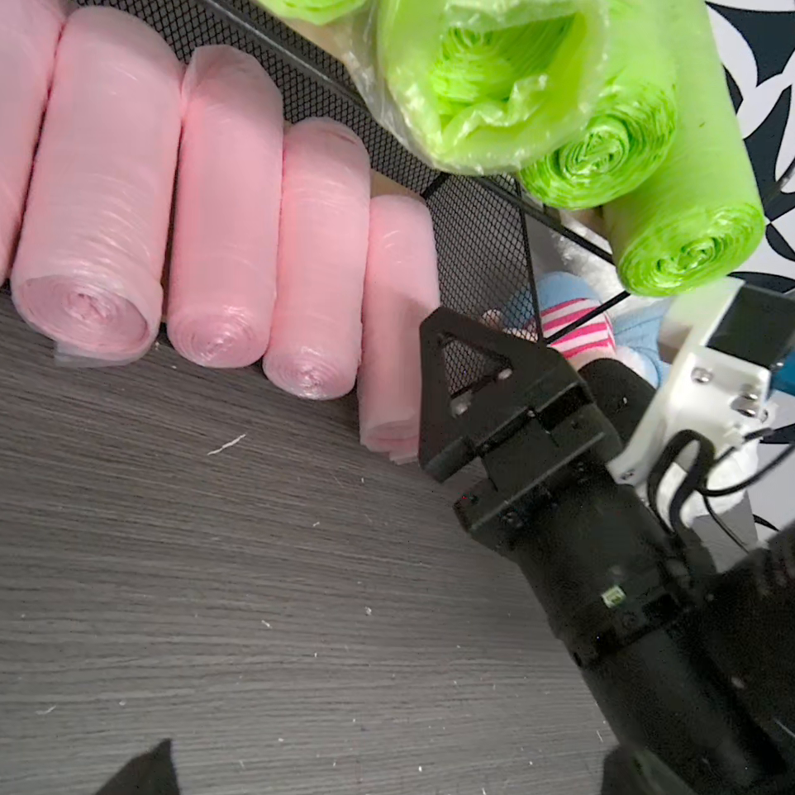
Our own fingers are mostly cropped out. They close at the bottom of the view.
Compute the depth of the lime green roll seen at (494, 67) in camera coordinates. No need to be exact. Don't use digits.
Answer: seventeen centimetres
what's the side-to-side gap from the fingers to the lime green roll seen at (494, 67)
No need to be exact. Don't use digits.
Answer: right: three centimetres
State the gripper-frame displacement from the fingertips to the pink roll seen at (92, 246). No need to be exact. Don't use digits.
Answer: left: eleven centimetres, then up: seven centimetres, then forward: fifteen centimetres
